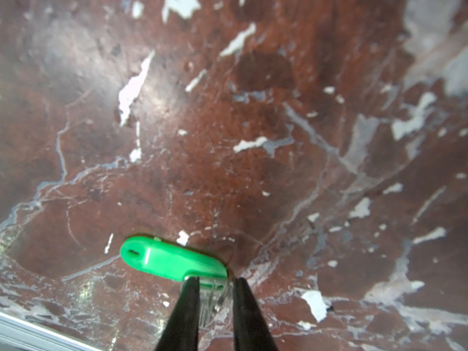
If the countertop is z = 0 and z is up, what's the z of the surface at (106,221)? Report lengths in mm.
around 0 millimeters
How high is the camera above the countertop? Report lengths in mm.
around 62 millimeters
